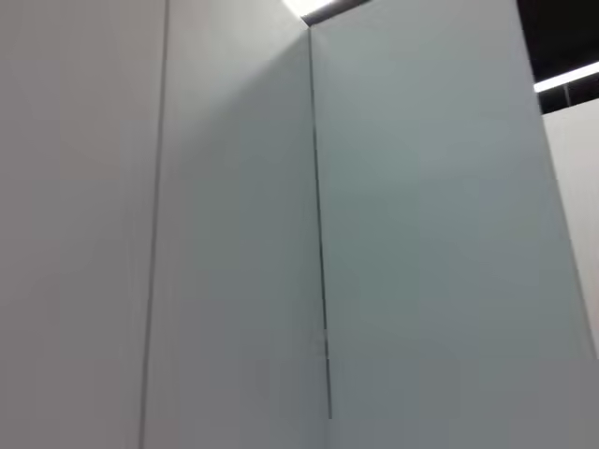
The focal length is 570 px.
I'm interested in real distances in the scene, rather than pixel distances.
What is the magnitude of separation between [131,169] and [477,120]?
0.527 m

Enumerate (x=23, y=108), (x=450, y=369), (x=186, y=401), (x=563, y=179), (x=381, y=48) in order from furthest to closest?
(x=563, y=179), (x=381, y=48), (x=450, y=369), (x=186, y=401), (x=23, y=108)

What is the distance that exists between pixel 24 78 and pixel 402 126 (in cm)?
59.3

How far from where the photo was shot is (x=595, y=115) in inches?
60.01

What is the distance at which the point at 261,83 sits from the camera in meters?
0.913

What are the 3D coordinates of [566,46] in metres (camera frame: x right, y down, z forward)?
(1.431, -0.948, 3.015)

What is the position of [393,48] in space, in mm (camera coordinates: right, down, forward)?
(173, -310, 992)

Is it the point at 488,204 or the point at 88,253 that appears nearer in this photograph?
the point at 88,253

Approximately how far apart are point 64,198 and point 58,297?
96 mm

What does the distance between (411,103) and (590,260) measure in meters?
0.788

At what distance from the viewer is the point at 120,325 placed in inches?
23.08

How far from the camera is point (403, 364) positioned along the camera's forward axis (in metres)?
0.854

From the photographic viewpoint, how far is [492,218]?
825 millimetres

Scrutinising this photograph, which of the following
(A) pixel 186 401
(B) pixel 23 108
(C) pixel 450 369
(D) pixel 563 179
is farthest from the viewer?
(D) pixel 563 179

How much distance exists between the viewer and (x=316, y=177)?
102.0 centimetres

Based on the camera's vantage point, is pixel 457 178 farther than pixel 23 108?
Yes

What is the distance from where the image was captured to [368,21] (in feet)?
3.402

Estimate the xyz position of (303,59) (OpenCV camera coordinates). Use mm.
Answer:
(19, -311, 1061)

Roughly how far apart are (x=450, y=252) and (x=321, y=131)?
340 millimetres

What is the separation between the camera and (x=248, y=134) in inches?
33.64

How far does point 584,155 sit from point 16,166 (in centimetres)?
142.7

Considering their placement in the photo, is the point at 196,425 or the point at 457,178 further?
the point at 457,178

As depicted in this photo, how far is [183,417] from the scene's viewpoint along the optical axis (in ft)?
2.101
